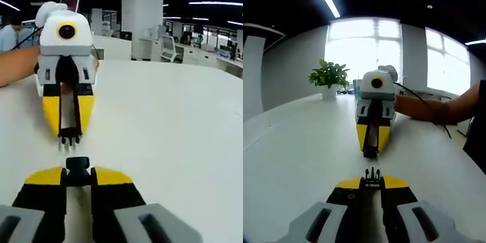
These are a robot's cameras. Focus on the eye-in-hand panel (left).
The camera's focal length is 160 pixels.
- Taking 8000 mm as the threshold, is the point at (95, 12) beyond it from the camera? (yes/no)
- no
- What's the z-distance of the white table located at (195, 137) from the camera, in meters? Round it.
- approximately 0.23 m
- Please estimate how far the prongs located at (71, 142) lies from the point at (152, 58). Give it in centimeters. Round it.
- approximately 392 cm
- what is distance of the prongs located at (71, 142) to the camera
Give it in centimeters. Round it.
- approximately 19 cm
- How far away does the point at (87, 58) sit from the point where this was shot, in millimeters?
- approximately 228 mm
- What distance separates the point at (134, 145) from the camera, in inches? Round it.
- approximately 8 in
